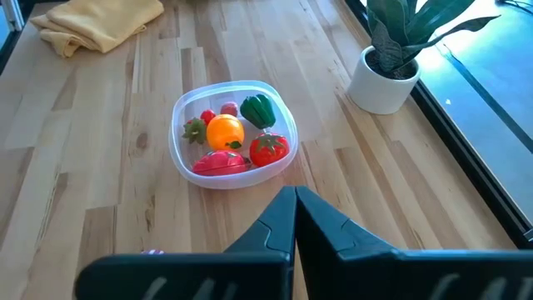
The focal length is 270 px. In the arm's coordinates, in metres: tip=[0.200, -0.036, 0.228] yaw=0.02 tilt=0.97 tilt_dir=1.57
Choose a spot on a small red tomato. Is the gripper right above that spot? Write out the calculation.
Small red tomato: at (269, 147)
Going straight down, the gripper lands at: (270, 291)
Error right in the picture: about -0.004 m
Error up in the picture: about 0.172 m
Picture right, in the arm's axes = (cos(yaw), sin(yaw)) = (cos(0.02), sin(0.02)) = (1.000, 0.020)
Picture up, in the arm's axes = (-sin(yaw), cos(yaw)) = (-0.020, 1.000)
Move = error right * picture right + error up * picture up = -0.004 * (1.000, 0.020) + 0.172 * (-0.020, 1.000) = (-0.007, 0.172) m
Target = tip + move = (0.200, -0.036) + (-0.007, 0.172) = (0.193, 0.136) m
Length of the move = sqrt((-0.007)^2 + 0.172^2) = 0.172 m
Lined up (within 0.02 m)? 0.172 >= 0.02, so no
